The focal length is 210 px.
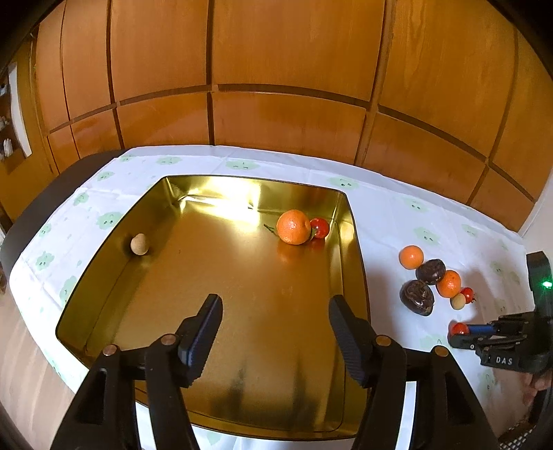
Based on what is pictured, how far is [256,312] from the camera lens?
20.6 centimetres

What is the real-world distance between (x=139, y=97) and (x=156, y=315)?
62.1cm

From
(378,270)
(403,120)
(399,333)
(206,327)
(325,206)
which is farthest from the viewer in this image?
(403,120)

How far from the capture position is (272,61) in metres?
0.339

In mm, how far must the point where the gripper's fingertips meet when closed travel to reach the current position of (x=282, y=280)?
105

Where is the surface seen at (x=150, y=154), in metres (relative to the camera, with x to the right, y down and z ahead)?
(-0.339, -0.236, 0.473)

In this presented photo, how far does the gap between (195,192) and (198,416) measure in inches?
11.71

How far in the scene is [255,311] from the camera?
207 mm

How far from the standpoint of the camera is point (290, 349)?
0.182m

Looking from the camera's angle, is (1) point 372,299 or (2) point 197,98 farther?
(2) point 197,98

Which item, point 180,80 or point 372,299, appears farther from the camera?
point 180,80

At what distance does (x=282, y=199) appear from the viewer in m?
0.297

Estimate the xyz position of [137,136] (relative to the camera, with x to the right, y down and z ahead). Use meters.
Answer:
(-0.449, -0.342, 0.523)

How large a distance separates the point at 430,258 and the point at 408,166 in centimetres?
27.9

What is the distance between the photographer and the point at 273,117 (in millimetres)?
438

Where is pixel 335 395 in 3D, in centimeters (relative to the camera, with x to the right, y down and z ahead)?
(5.4, 13.9, 14.9)

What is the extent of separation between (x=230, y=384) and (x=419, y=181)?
1.934ft

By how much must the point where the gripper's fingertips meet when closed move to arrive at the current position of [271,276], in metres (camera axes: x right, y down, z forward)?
(-0.004, 0.005, 0.107)

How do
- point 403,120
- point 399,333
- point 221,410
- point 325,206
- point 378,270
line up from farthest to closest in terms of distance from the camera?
point 403,120, point 325,206, point 378,270, point 399,333, point 221,410

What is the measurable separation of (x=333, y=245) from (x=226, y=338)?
0.576 ft

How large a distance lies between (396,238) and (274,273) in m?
0.209

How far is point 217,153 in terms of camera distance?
45.6cm

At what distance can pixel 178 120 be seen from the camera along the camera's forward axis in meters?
0.478

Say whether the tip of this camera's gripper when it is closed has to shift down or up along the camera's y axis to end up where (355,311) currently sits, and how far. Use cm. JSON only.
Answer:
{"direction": "down", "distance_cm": 2.9}

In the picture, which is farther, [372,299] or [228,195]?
[228,195]

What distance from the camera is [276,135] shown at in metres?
0.469

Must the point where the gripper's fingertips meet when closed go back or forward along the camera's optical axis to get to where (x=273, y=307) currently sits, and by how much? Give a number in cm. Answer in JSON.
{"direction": "forward", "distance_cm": 8.1}
